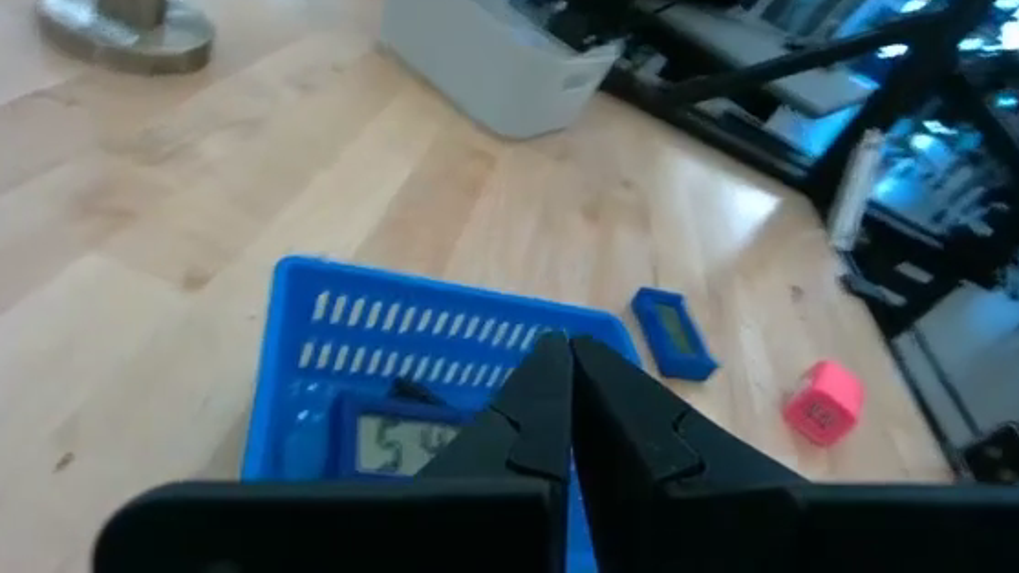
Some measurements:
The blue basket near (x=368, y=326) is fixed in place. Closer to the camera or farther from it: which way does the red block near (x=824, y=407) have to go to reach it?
Closer.

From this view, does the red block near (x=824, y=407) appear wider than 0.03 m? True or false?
True.

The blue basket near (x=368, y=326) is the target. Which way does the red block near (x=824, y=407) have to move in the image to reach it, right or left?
Left.

